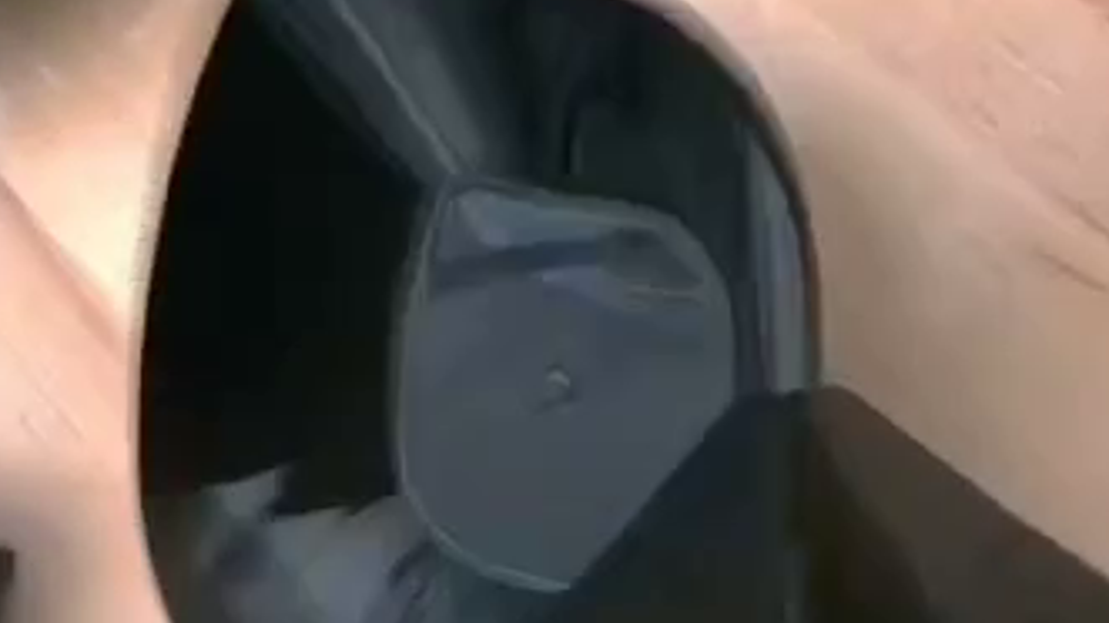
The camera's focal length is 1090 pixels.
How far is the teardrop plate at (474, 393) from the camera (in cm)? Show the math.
Real span ≈ 8.0 cm
Edge pixels: (152, 289), (812, 289)
Span in pixels = 812 − 152 = 660 px
Depth = focal length × real span / span in pixels = 1090 × 8.0 / 660 = 13.2 cm
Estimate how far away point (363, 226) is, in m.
0.135
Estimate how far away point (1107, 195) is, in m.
0.120
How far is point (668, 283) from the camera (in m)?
0.127
